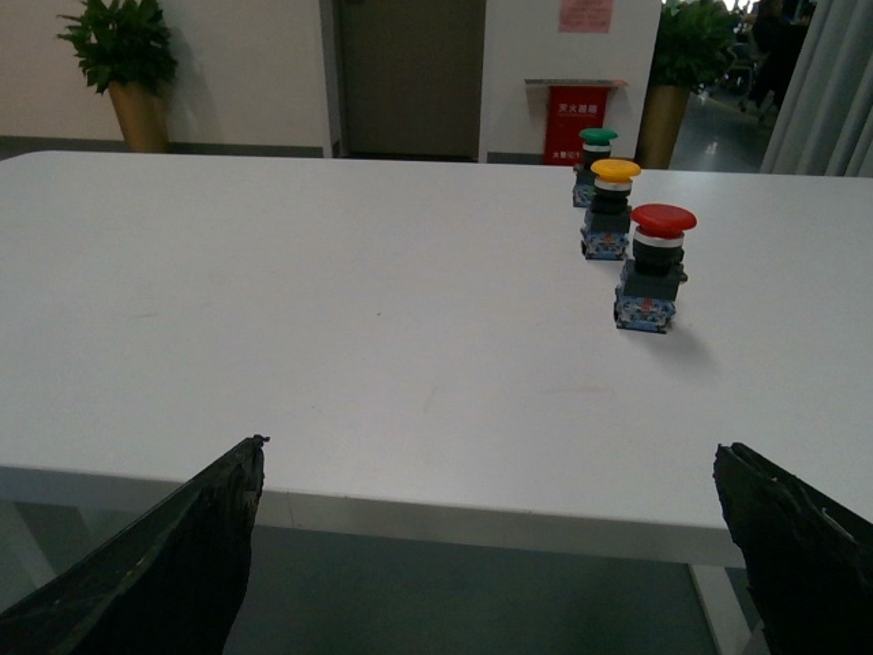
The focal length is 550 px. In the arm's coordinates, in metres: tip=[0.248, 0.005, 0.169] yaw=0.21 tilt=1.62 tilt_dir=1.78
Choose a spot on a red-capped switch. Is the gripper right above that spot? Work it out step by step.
Red-capped switch: at (654, 269)
Going straight down, the gripper lands: below the image
Offset right in the image ≈ 0.122 m
Offset up in the image ≈ 0.234 m
Image right, in the arm's axes = (cos(yaw), sin(yaw)) = (cos(0.21), sin(0.21)) = (0.978, 0.208)
Image up, in the arm's axes = (-sin(yaw), cos(yaw)) = (-0.208, 0.978)
Move = offset right × image right + offset up × image up = 0.122 × (0.978, 0.208) + 0.234 × (-0.208, 0.978) = (0.071, 0.254) m
Goal = tip + move = (0.248, 0.005) + (0.071, 0.254) = (0.319, 0.259) m
Length of the move = √(0.071² + 0.254²) = 0.264 m
Lined up (within 0.02 m)? 0.264 ≥ 0.02, so no
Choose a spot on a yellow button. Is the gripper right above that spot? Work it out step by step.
Yellow button: at (611, 208)
Going straight down, the gripper lands: below the image
Offset right in the image ≈ 0.130 m
Offset up in the image ≈ 0.356 m
Image right, in the arm's axes = (cos(yaw), sin(yaw)) = (cos(0.21), sin(0.21)) = (0.978, 0.208)
Image up, in the arm's axes = (-sin(yaw), cos(yaw)) = (-0.208, 0.978)
Move = offset right × image right + offset up × image up = 0.130 × (0.978, 0.208) + 0.356 × (-0.208, 0.978) = (0.053, 0.375) m
Goal = tip + move = (0.248, 0.005) + (0.053, 0.375) = (0.301, 0.380) m
Length of the move = √(0.053² + 0.375²) = 0.379 m
Lined up (within 0.02 m)? 0.379 ≥ 0.02, so no
